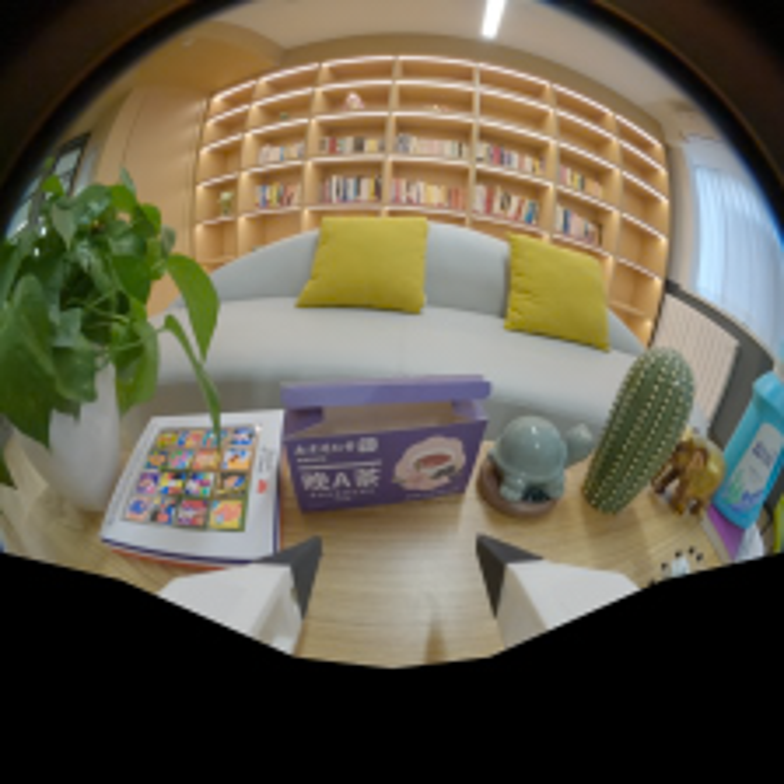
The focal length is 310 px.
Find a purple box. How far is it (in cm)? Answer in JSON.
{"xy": [365, 442], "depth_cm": 22.4}
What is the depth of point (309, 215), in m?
1.869
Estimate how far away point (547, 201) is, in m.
1.623
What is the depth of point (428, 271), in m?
1.032
